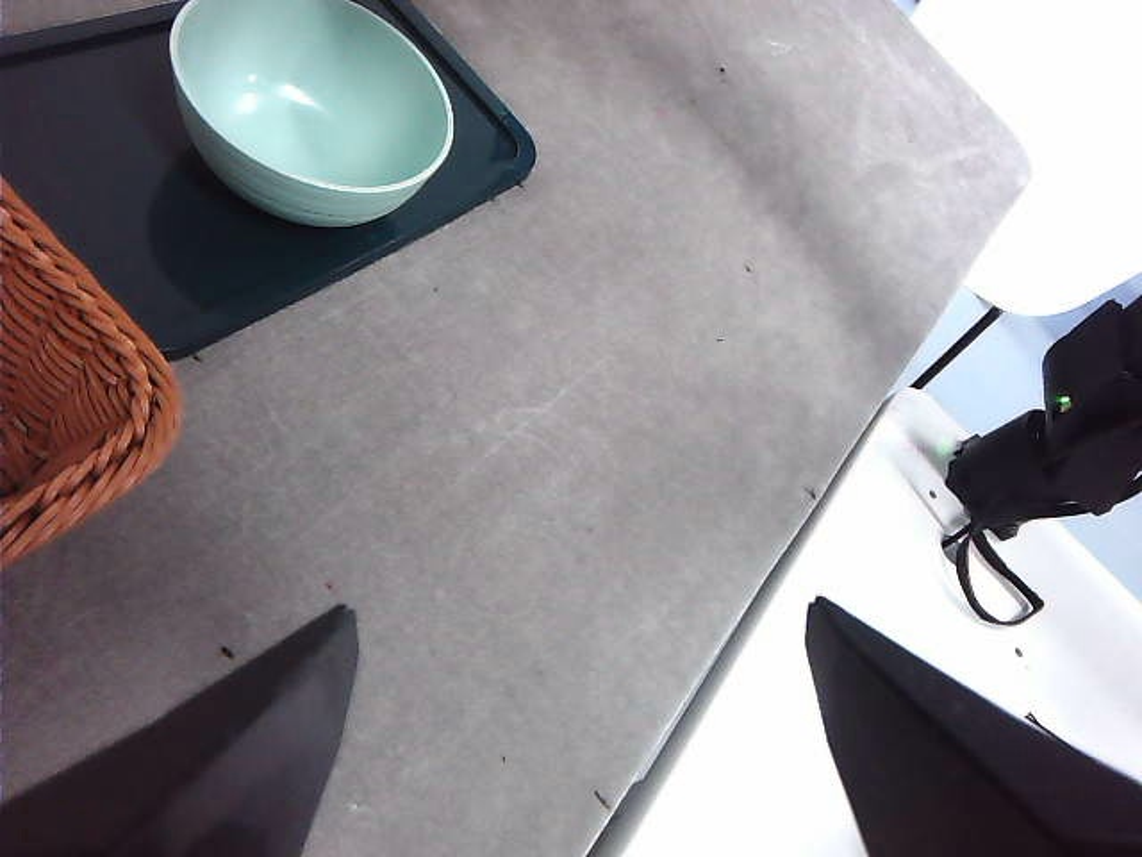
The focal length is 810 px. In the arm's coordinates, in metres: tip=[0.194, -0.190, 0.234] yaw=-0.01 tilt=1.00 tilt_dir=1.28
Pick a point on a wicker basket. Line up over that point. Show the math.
Wicker basket: pixel (90, 391)
Where the gripper would land: (343, 823)
Offset right in the image ≈ -0.111 m
Offset up in the image ≈ 0.115 m
Image right, in the arm's axes = (cos(yaw), sin(yaw)) = (cos(-0.01), sin(-0.01)) = (1.000, -0.010)
Image up, in the arm's axes = (-sin(yaw), cos(yaw)) = (0.010, 1.000)
Move = offset right · image right + offset up · image up = -0.111 · (1.000, -0.010) + 0.115 · (0.010, 1.000) = (-0.110, 0.116) m
New position = tip + move = (0.194, -0.190) + (-0.110, 0.116) = (0.084, -0.074) m
Length of the move = √((-0.110)² + 0.116²) = 0.160 m
Lined up before moving (within 0.02 m)? 0.160 ≥ 0.02, so no
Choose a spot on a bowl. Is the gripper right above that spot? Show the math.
Bowl: pixel (314, 108)
Where the gripper would land: (343, 823)
Offset right in the image ≈ -0.072 m
Offset up in the image ≈ 0.322 m
Image right, in the arm's axes = (cos(yaw), sin(yaw)) = (cos(-0.01), sin(-0.01)) = (1.000, -0.010)
Image up, in the arm's axes = (-sin(yaw), cos(yaw)) = (0.010, 1.000)
Move = offset right · image right + offset up · image up = -0.072 · (1.000, -0.010) + 0.322 · (0.010, 1.000) = (-0.069, 0.323) m
New position = tip + move = (0.194, -0.190) + (-0.069, 0.323) = (0.125, 0.133) m
Length of the move = √((-0.069)² + 0.323²) = 0.330 m
Lined up (within 0.02 m)? 0.330 ≥ 0.02, so no
